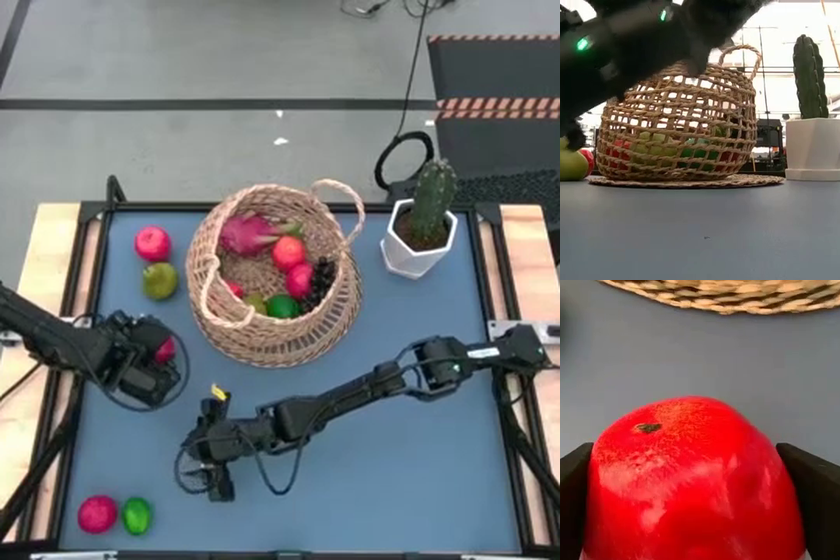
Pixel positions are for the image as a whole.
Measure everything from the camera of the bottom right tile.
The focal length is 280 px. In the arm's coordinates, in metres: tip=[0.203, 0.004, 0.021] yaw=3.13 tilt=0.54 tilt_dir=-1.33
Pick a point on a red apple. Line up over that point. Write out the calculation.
Red apple: at (696, 479)
Where the gripper would land: (688, 460)
Gap right in the image ~ 0.005 m
Gap up in the image ~ -0.005 m
Image right, in the arm's axes = (cos(yaw), sin(yaw)) = (cos(3.13), sin(3.13)) = (-1.000, 0.012)
Image up, in the arm's axes = (-sin(yaw), cos(yaw)) = (-0.012, -1.000)
Move = gap right * image right + gap up * image up = 0.005 * (-1.000, 0.012) + (-0.005) * (-0.012, -1.000) = (-0.005, 0.005) m
Target = tip + move = (0.203, 0.004) + (-0.005, 0.005) = (0.198, 0.009) m
Length of the move = sqrt((-0.005)**2 + 0.005**2) = 0.007 m
Lined up already (within 0.02 m)? 0.007 < 0.02, so yes
